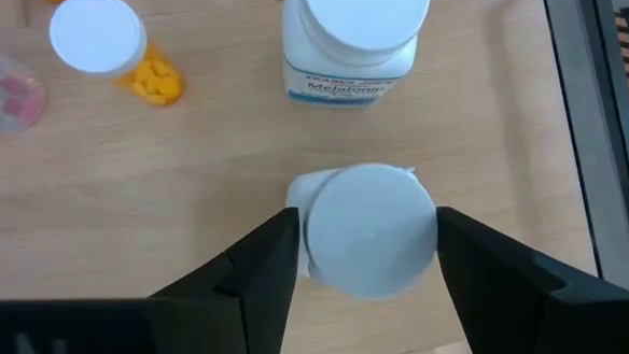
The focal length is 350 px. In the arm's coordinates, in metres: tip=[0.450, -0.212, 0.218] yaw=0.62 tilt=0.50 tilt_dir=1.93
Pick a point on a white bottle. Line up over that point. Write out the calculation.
White bottle: pixel (367, 231)
Spot straight below the gripper: (376, 230)
Offset right in the image ≈ -0.005 m
Offset up in the image ≈ 0.000 m
Image right, in the arm's axes = (cos(yaw), sin(yaw)) = (cos(0.62), sin(0.62)) = (0.814, 0.581)
Image up, in the arm's axes = (-sin(yaw), cos(yaw)) = (-0.581, 0.814)
Move = offset right × image right + offset up × image up = -0.005 × (0.814, 0.581) + 0.000 × (-0.581, 0.814) = (-0.004, -0.003) m
Goal = tip + move = (0.450, -0.212) + (-0.004, -0.003) = (0.446, -0.215) m
Length of the move = √((-0.004)² + (-0.003)²) = 0.005 m
Lined up before the move (within 0.02 m)? 0.005 < 0.02, so yes
